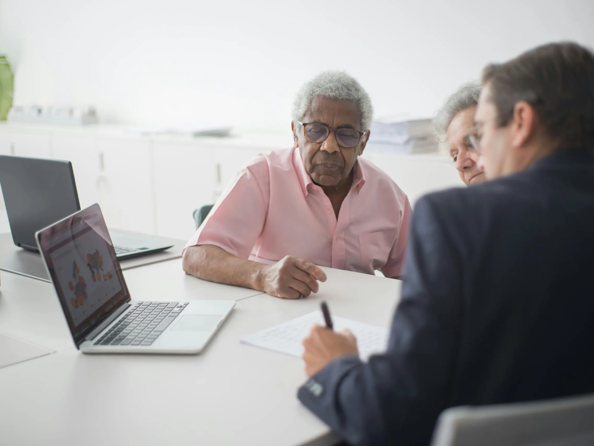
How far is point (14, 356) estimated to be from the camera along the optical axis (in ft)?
4.24

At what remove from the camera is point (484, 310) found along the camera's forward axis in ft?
2.49

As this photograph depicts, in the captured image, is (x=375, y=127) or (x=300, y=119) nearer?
(x=300, y=119)

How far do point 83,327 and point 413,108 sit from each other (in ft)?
8.15

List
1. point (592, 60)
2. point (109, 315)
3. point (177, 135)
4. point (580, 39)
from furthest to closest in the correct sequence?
point (177, 135)
point (580, 39)
point (109, 315)
point (592, 60)

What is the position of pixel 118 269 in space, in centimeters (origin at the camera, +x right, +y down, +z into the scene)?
(-45, 12, 157)

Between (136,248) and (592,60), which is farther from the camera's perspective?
(136,248)

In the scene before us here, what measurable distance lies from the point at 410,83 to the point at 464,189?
2685 millimetres

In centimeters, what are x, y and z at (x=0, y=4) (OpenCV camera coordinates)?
(-274, -202, 575)

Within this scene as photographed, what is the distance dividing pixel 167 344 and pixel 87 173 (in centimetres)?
353

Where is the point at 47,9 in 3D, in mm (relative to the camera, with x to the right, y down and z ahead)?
(-2183, -1870, 5426)

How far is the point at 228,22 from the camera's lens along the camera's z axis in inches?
164

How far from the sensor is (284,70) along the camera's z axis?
3.92 metres

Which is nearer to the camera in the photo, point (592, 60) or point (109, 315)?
point (592, 60)

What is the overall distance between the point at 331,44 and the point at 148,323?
2.63 m

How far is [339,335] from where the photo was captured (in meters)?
1.13

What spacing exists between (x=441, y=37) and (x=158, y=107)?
2378 mm

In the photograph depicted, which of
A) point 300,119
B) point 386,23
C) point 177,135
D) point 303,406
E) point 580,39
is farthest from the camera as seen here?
point 177,135

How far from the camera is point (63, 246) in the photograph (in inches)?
52.3

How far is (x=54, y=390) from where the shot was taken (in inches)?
45.0

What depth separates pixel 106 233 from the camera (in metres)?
1.57

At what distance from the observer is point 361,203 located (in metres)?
2.16

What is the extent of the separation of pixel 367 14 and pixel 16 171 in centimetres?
214
